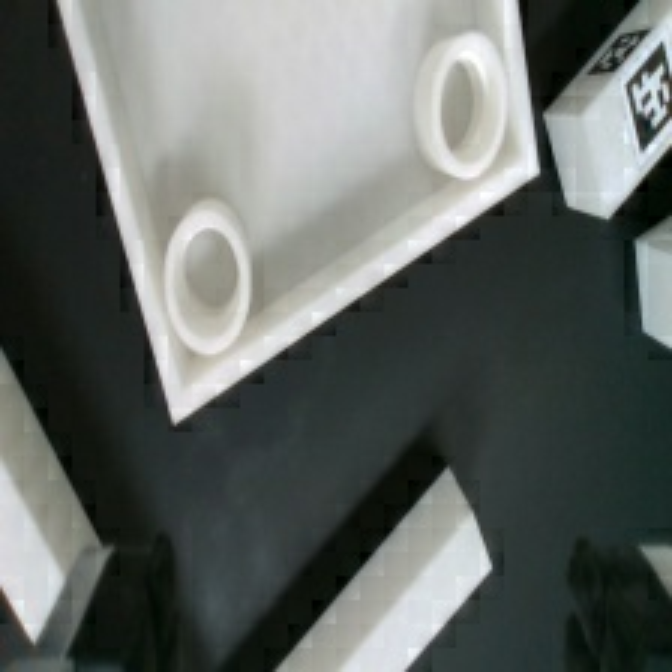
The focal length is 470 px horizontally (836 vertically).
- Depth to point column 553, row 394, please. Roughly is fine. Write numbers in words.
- twenty-five centimetres
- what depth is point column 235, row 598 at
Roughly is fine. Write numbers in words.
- twenty-four centimetres
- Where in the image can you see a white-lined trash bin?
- can't see any white-lined trash bin
